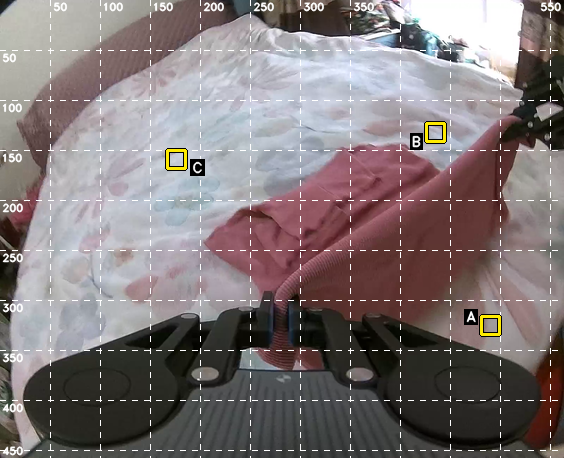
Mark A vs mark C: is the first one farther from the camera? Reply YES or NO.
NO

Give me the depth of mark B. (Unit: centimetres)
48.7cm

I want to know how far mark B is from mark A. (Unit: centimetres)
43.4cm

